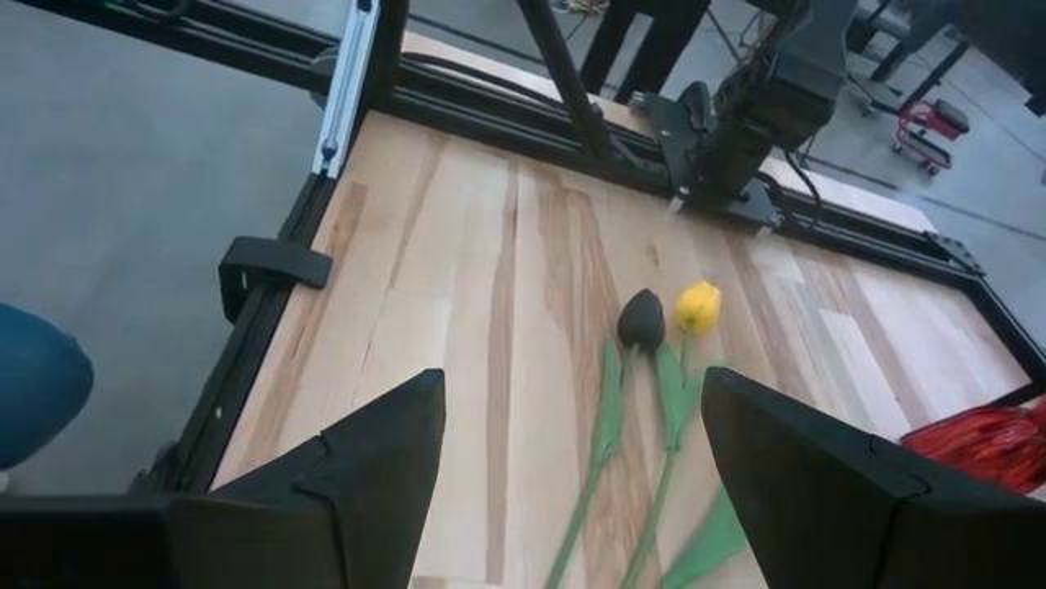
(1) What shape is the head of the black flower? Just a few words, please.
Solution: Oval, like an egg
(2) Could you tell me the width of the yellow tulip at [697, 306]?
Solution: approximately 3.4 cm
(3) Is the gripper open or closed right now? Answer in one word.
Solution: Open
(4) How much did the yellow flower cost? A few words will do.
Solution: Can't tell from the photo
